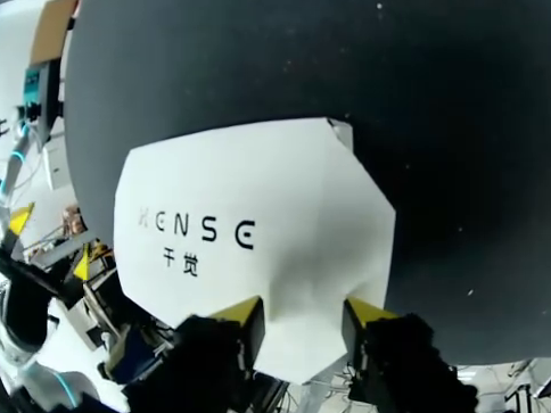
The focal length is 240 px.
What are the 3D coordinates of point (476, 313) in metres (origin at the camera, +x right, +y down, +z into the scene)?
(0.160, 0.088, 0.127)

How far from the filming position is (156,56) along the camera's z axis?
0.199 m

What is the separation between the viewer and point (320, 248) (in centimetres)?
11.5

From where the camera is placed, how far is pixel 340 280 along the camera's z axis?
11.7 cm

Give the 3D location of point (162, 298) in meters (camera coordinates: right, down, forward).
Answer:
(-0.101, 0.080, 0.182)

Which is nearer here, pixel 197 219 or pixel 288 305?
pixel 288 305

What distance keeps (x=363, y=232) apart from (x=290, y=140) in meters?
0.061

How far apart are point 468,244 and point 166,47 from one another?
0.318m

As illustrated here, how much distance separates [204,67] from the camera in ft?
0.574

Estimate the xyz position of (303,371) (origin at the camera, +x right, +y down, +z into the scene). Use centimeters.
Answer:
(1.5, 10.5, 12.5)

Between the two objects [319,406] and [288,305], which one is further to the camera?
[319,406]

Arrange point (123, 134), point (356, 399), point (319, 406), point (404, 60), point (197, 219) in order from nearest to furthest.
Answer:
point (404, 60) < point (197, 219) < point (123, 134) < point (356, 399) < point (319, 406)

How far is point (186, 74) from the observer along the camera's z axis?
0.613ft

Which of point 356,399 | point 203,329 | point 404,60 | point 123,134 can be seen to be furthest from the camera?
point 356,399

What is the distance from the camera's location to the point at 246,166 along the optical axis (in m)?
0.134

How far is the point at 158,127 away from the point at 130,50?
13.8cm

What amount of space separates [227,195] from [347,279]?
0.275 feet

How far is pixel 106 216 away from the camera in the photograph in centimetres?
39.2

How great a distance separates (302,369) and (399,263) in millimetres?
99

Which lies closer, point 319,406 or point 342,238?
point 342,238

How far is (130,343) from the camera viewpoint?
1997mm

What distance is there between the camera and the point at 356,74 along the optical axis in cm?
12.4

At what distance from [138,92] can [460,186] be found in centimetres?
32.9
